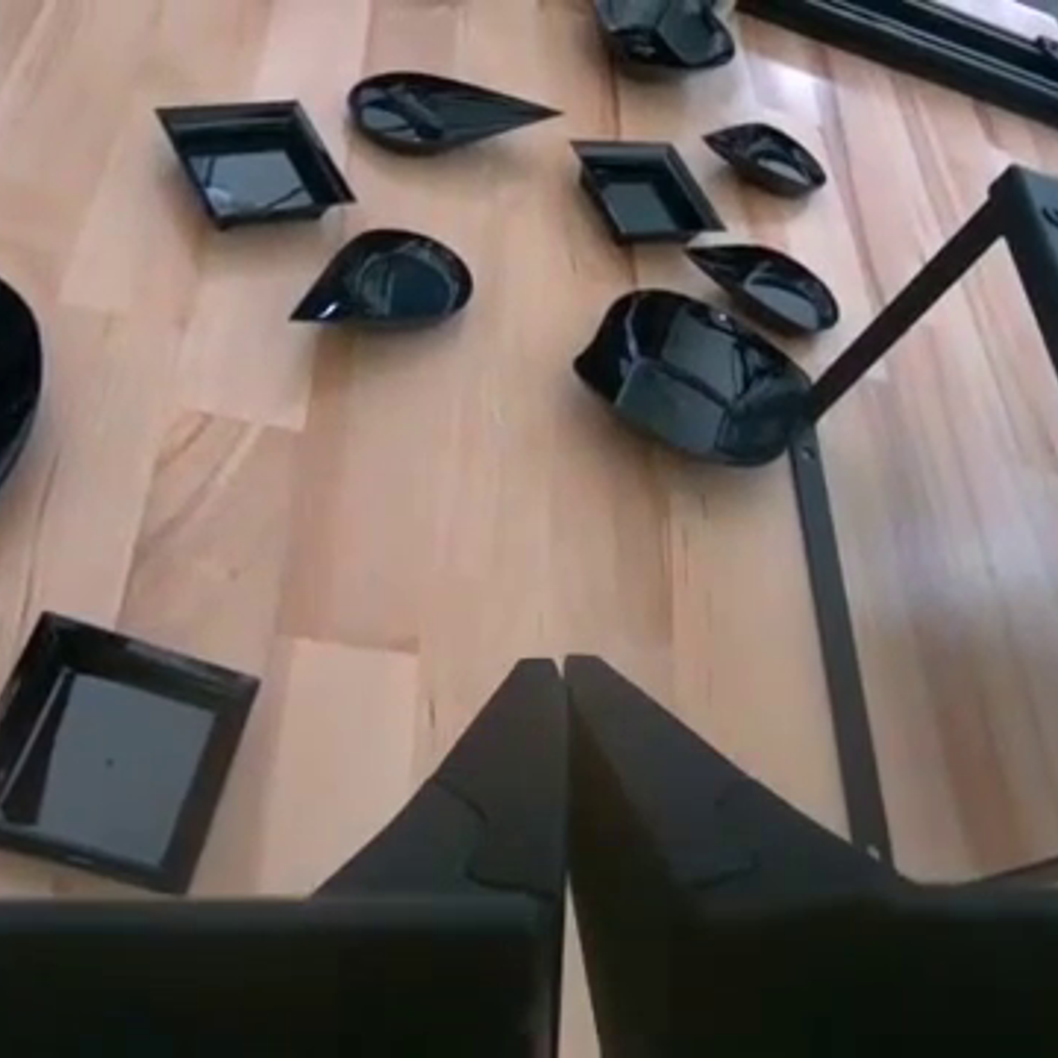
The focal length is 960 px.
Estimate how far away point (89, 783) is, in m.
0.251
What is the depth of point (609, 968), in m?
0.080
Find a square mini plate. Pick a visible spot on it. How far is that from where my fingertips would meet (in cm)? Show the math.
Where the fingertips would meet: at (563, 702), depth ≈ 10.9 cm
Square mini plate: at (89, 783), depth ≈ 25.1 cm
Forward = object depth - fingertip depth = 25.1 - 10.9 = 14.2 cm
Right of the fingertips ≈ -11.1 cm
Down from the fingertips ≈ 4.6 cm
Total distance = √(forward² + right² + down²) = √(14.2² + (-11.1)² + 4.6²) = 18.6 cm
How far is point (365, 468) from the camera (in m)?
0.338
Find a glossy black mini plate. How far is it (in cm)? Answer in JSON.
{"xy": [768, 283], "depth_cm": 45.3}
